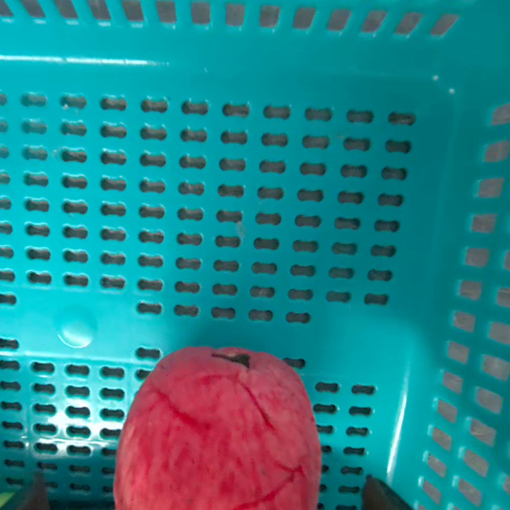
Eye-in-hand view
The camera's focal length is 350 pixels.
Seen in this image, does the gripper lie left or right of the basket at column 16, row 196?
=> Right
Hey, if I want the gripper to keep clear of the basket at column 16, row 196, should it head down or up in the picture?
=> Down
